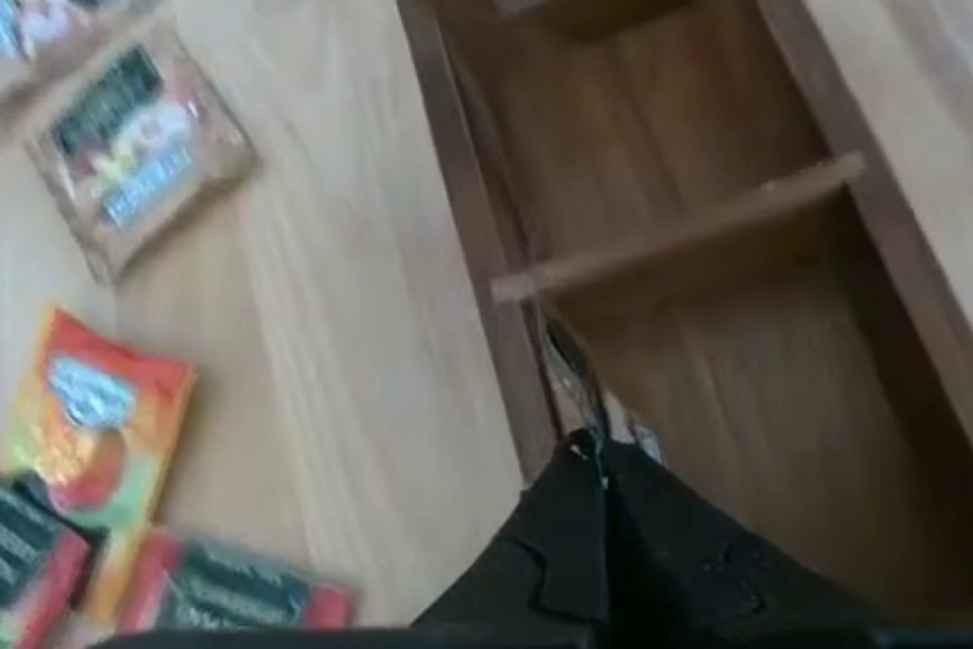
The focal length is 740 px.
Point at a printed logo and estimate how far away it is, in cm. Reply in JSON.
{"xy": [98, 398], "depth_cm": 20.5}
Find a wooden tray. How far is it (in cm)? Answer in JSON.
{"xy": [618, 107], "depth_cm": 19.0}
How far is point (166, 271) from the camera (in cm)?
22.4
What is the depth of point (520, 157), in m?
0.19
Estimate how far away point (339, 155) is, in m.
0.22
